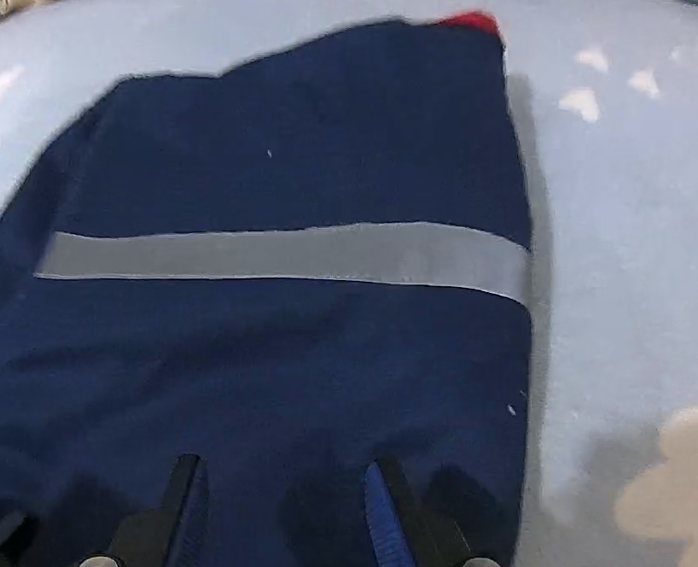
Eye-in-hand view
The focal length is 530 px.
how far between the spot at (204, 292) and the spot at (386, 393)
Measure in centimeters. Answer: 7.5 cm
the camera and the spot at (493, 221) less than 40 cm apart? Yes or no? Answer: Yes
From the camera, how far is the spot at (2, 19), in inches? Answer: 25.2 in
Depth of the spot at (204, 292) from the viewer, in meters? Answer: 0.184 m
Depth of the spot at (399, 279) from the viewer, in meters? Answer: 0.179 m
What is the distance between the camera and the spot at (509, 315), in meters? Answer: 0.172 m
